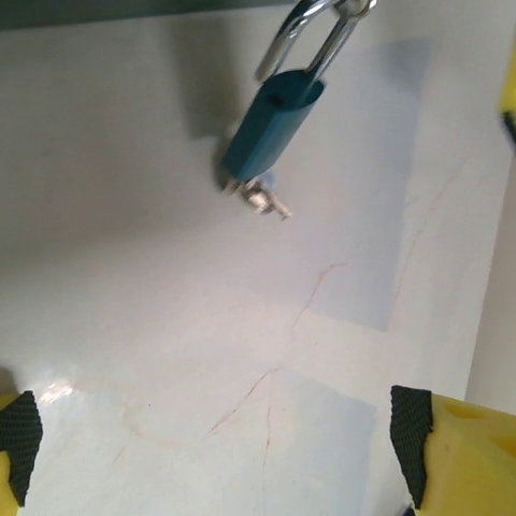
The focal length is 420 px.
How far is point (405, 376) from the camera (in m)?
0.31
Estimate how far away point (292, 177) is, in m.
0.16
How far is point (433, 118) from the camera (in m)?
0.26
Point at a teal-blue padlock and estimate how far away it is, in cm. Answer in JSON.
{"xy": [286, 97], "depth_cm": 10.1}
